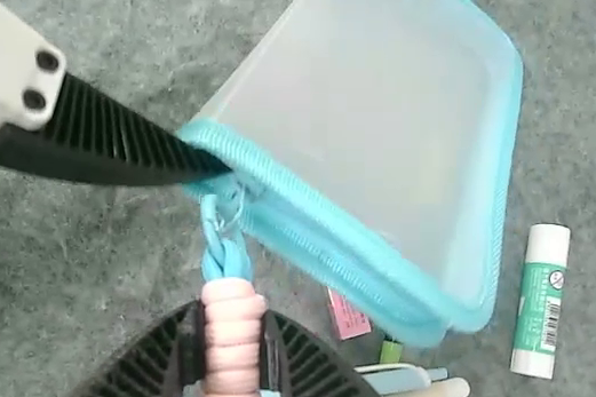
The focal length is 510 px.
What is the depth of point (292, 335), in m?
0.124
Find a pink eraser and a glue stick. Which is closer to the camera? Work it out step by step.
Pink eraser: pixel (350, 323), depth ~ 25.8 cm
Glue stick: pixel (548, 243), depth ~ 28.4 cm
Depths: 25.8 < 28.4
Closer: pink eraser
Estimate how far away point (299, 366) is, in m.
0.111
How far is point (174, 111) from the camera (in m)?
0.271
